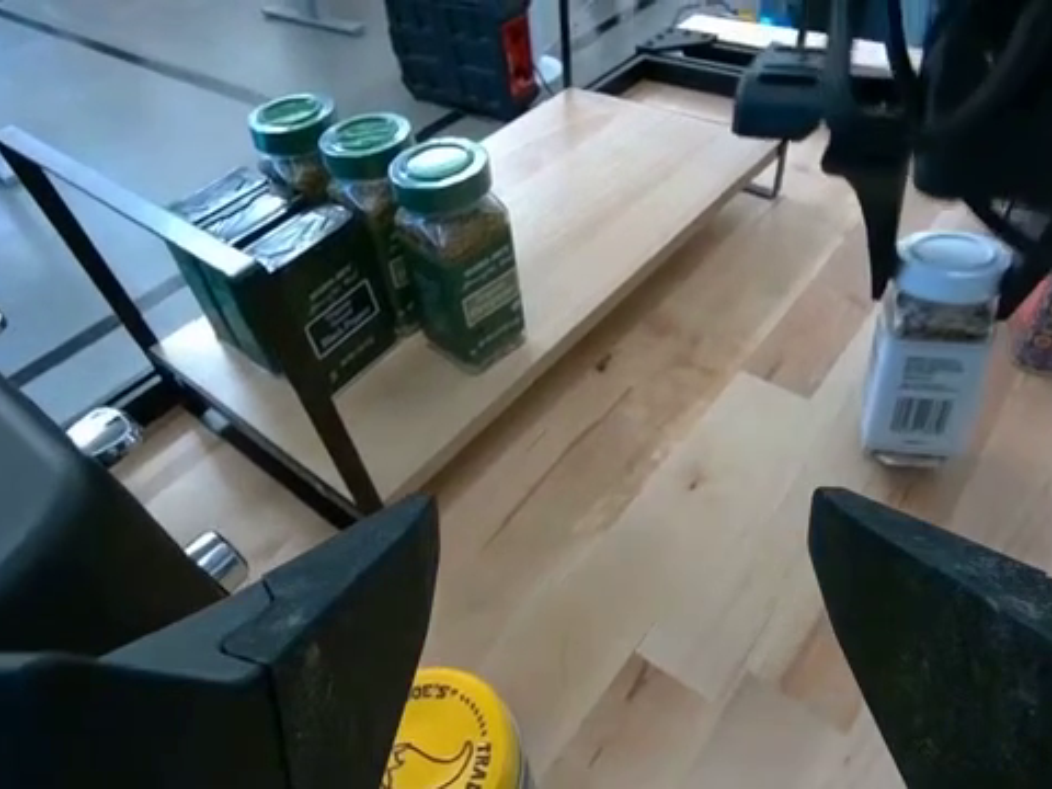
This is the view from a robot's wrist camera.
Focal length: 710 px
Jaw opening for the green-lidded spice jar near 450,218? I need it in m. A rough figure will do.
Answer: 0.05 metres.
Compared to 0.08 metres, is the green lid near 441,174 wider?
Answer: Nope.
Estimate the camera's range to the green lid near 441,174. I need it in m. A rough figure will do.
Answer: 0.31 metres.
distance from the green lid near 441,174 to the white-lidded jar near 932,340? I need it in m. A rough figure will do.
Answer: 0.22 metres.
